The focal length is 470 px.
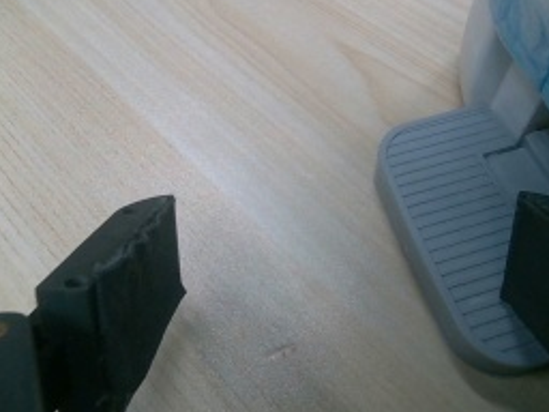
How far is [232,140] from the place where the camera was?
14.1cm

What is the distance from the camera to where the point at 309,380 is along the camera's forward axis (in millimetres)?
105

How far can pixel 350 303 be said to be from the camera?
114 millimetres

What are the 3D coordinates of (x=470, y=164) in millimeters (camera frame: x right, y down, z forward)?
(51, -11, 119)

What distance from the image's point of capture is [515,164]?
0.385 ft

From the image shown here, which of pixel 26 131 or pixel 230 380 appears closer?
pixel 230 380

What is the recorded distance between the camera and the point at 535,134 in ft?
0.388

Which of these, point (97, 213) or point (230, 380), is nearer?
point (230, 380)

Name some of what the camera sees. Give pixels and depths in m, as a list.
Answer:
- ribbed grey plastic pedal (447, 222): 0.113 m

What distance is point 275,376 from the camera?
106mm

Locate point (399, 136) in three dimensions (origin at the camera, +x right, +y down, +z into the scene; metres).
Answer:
(0.034, -0.019, 0.125)

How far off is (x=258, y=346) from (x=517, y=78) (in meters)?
0.092

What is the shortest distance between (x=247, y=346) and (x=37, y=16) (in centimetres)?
14.4

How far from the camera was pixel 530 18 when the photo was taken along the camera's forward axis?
3.76 inches

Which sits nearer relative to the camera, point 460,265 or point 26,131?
point 460,265

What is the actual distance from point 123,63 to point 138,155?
0.041m

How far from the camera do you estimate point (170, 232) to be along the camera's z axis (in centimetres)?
8.3

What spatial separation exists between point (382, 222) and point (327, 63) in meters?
0.063
